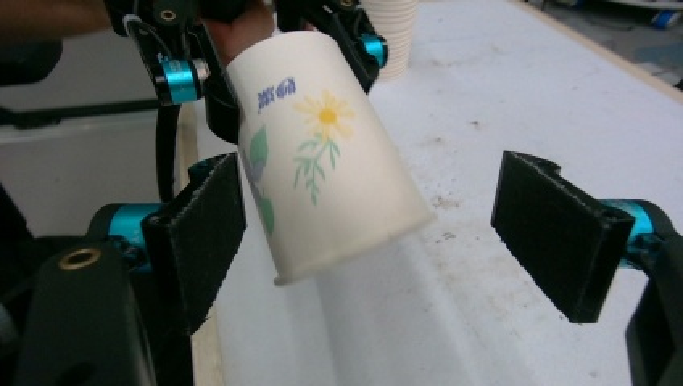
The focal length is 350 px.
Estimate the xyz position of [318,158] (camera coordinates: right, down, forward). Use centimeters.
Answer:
(-0.7, -1.1, 11.1)

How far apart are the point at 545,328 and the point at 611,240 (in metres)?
0.17

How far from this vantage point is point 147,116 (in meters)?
1.36

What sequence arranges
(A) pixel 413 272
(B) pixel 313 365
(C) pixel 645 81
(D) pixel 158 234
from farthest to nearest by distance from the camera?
(C) pixel 645 81, (A) pixel 413 272, (B) pixel 313 365, (D) pixel 158 234

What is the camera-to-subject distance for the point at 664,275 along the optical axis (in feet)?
0.21

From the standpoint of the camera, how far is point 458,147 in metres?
0.32

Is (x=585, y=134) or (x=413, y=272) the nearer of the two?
(x=413, y=272)

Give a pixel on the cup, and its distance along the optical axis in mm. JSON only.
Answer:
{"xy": [322, 161], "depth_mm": 111}

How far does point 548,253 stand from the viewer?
0.284 feet

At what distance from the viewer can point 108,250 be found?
6.6cm

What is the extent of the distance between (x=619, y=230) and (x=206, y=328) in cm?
20.0

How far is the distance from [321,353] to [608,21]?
2.81 meters

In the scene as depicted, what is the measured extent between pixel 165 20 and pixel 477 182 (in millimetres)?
246

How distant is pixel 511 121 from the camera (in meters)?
0.35

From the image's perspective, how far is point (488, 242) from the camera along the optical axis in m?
0.25

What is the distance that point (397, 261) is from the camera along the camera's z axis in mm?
235

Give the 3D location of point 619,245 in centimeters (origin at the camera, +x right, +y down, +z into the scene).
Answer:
(5.8, 1.1, 7.3)

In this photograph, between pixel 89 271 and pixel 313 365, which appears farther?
pixel 313 365
